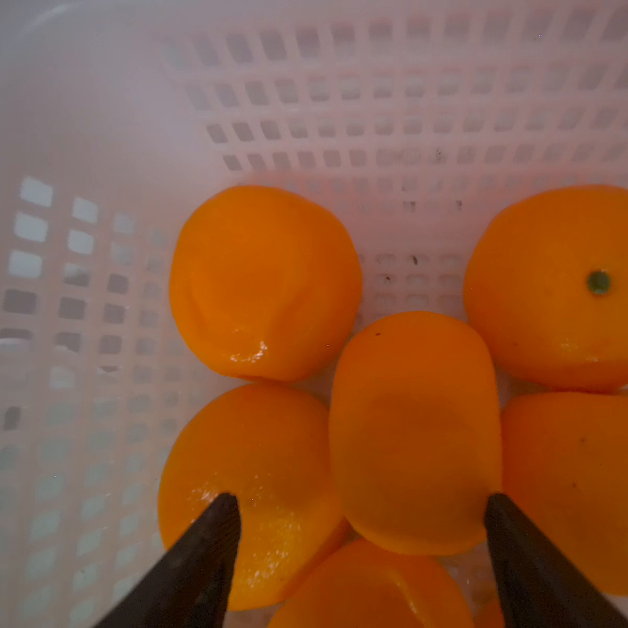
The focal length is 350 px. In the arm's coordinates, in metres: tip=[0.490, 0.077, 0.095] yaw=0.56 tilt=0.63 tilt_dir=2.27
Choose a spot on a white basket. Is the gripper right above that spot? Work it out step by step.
White basket: pixel (99, 112)
Going straight down, the gripper lands at: (365, 503)
Gap right in the image ~ -0.086 m
Gap up in the image ~ 0.114 m
Image right, in the arm's axes = (cos(yaw), sin(yaw)) = (cos(0.56), sin(0.56)) = (0.847, 0.531)
Image up, in the arm's axes = (-sin(yaw), cos(yaw)) = (-0.531, 0.847)
Move = gap right * image right + gap up * image up = -0.086 * (0.847, 0.531) + 0.114 * (-0.531, 0.847) = (-0.133, 0.051) m
Goal = tip + move = (0.490, 0.077) + (-0.133, 0.051) = (0.357, 0.128) m
Distance to move = sqrt((-0.133)**2 + 0.051**2) = 0.142 m
Lined up (within 0.02 m)? 0.142 >= 0.02, so no
